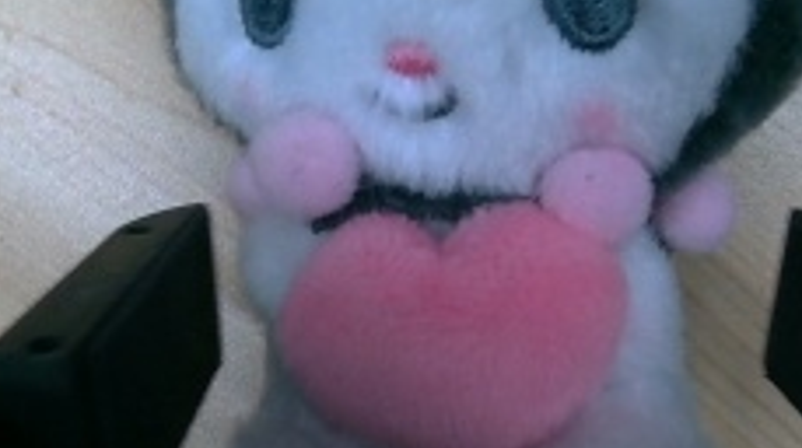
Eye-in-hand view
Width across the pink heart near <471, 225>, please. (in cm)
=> About 2.7 cm.
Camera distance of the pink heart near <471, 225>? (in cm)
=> About 6.6 cm.
